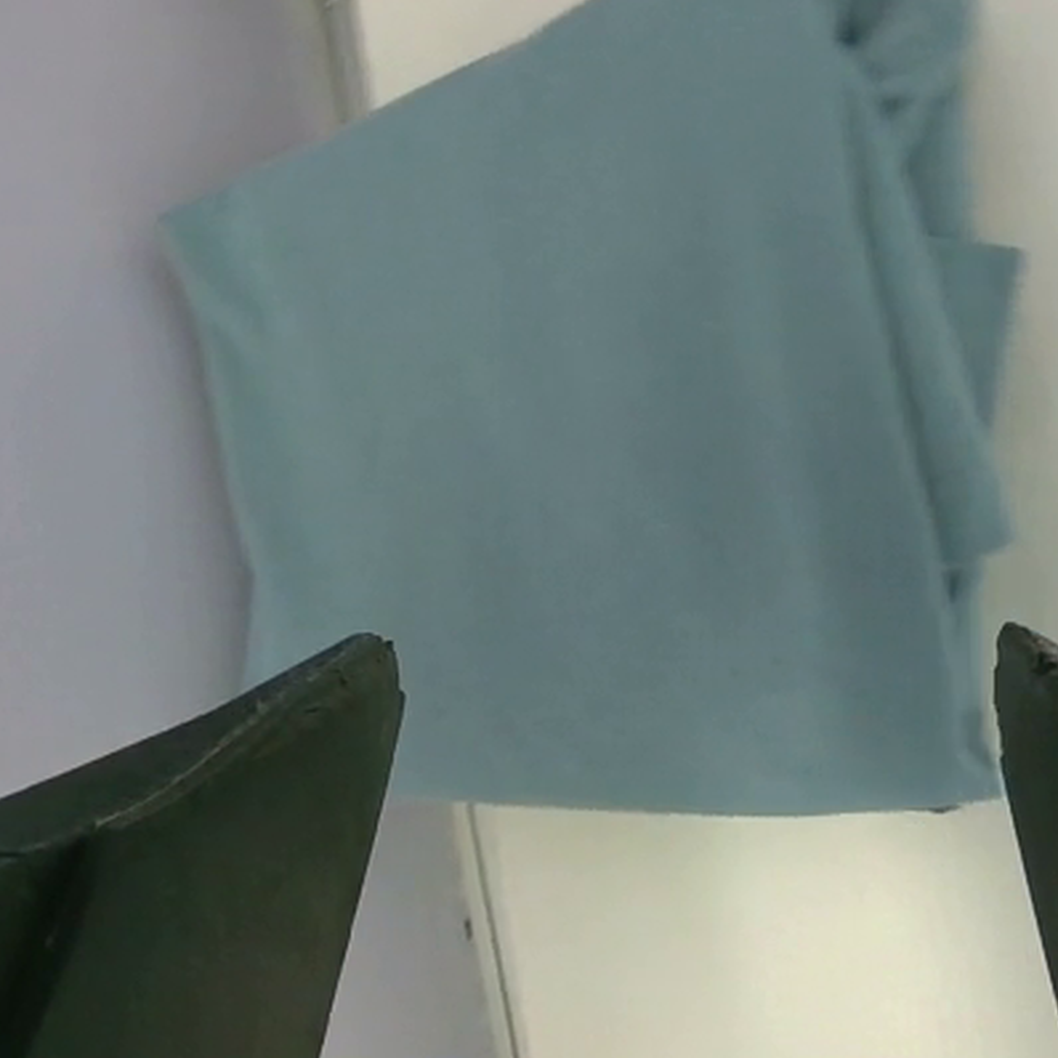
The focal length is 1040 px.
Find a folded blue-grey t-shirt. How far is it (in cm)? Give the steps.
Location: (591, 392)
Edges: (556, 20), (687, 812)
Size in pixels = √((687 − 556)² + (812 − 20)²) = 803 px
True size ≈ 23.0 cm
Distance from the camera = focal length × true size ÷ size in pixels = 1040 × 23.0 ÷ 803 = 29.8 cm
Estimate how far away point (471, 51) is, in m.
0.37
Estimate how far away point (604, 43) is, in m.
0.29
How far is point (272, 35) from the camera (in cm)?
44.3
